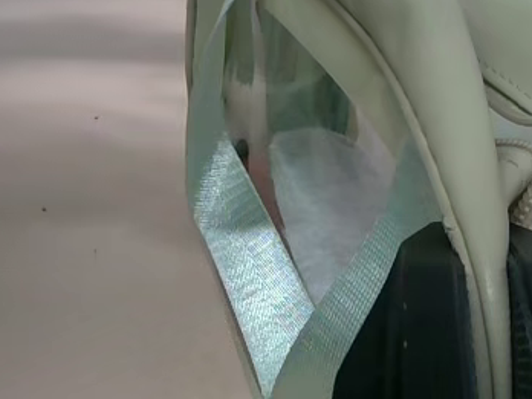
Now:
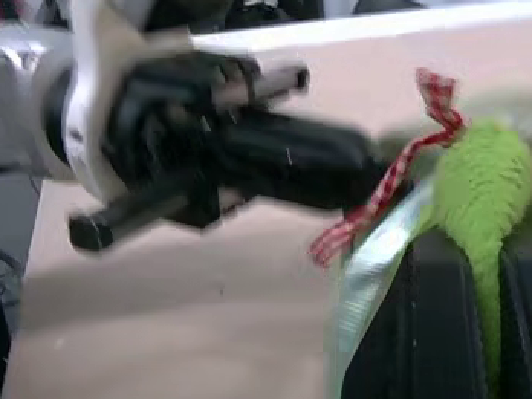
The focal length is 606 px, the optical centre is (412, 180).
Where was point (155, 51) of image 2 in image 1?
out of view
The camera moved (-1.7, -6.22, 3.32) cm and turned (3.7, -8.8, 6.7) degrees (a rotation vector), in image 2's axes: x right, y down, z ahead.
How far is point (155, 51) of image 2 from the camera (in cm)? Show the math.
In image 1: out of view, so can't triangulate
Depth: about 21.5 cm
